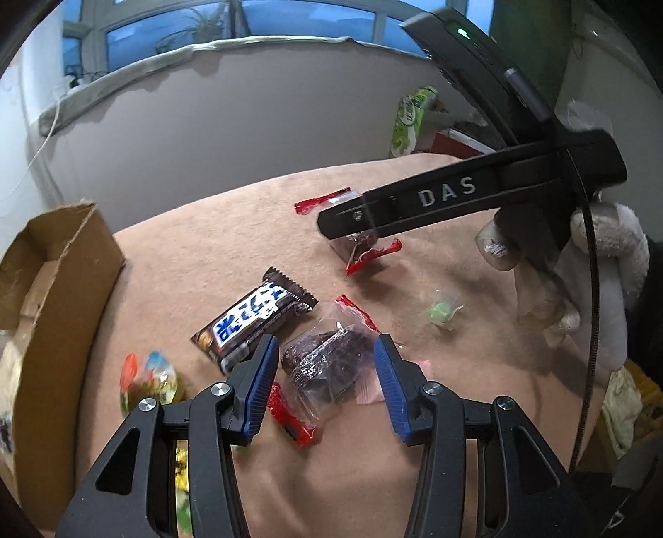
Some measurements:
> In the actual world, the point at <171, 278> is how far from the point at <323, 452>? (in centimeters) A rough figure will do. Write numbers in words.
sixteen centimetres
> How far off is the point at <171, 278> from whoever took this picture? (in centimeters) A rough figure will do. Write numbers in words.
seventeen centimetres
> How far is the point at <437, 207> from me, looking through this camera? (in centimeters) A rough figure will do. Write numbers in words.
nine centimetres
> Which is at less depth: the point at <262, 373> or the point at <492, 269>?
the point at <262, 373>
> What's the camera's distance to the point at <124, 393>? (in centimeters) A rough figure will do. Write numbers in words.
nine centimetres
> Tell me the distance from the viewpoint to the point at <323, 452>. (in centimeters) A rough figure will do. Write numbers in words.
eleven centimetres
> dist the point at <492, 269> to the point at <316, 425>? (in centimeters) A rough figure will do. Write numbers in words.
twenty-one centimetres
